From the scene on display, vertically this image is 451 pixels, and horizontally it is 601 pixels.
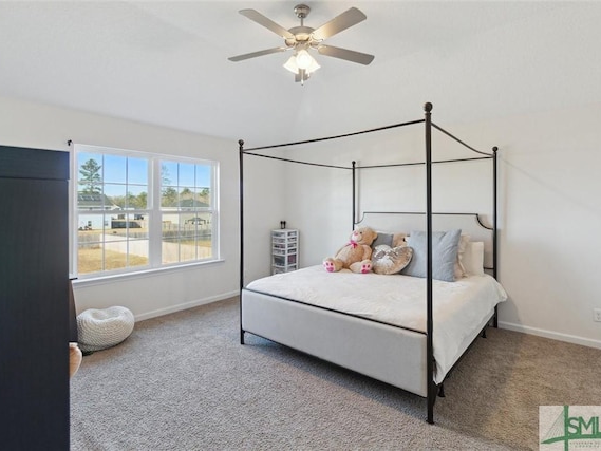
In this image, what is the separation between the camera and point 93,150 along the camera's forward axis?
11.5 feet

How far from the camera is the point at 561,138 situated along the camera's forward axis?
313 cm

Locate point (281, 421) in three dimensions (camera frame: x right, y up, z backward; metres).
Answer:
(-0.11, -1.19, -2.04)

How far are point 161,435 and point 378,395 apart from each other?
137cm

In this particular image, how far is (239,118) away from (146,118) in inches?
41.1

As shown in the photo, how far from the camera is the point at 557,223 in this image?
3.18 meters

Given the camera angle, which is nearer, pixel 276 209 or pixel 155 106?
pixel 155 106

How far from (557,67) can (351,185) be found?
2474mm

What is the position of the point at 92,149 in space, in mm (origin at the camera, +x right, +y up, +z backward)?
(-2106, 770, -3478)

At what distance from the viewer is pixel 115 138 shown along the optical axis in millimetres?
3565

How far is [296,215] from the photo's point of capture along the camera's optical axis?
5308 mm

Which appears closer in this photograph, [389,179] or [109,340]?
[109,340]

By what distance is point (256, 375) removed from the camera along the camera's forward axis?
8.47 ft

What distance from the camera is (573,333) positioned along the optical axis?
124 inches

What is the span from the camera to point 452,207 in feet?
12.4

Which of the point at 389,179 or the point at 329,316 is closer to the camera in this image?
the point at 329,316

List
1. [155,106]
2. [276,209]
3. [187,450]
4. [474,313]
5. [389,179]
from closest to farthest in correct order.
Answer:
1. [187,450]
2. [474,313]
3. [155,106]
4. [389,179]
5. [276,209]

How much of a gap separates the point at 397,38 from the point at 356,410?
2.83 meters

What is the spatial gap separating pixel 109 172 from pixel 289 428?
3.11 metres

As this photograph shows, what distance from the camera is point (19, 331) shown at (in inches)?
20.9

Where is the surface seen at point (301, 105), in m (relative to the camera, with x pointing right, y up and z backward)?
(0.02, 1.54, -4.33)

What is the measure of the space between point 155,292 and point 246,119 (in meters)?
2.34

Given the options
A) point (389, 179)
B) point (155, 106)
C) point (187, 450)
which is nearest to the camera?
point (187, 450)
